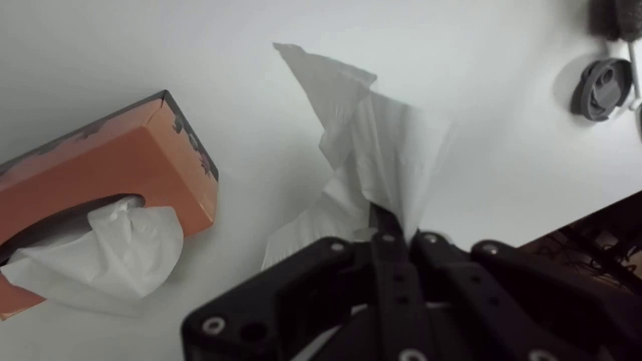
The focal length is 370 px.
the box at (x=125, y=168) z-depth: 12.6 in
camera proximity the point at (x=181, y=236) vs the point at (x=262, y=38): the point at (x=181, y=236)
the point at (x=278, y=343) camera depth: 3.5 in
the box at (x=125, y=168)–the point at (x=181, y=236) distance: 3.3 in
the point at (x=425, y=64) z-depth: 18.6 in
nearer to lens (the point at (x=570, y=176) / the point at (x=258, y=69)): the point at (x=258, y=69)
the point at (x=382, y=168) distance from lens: 5.9 in
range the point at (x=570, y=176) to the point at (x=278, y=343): 27.0 in
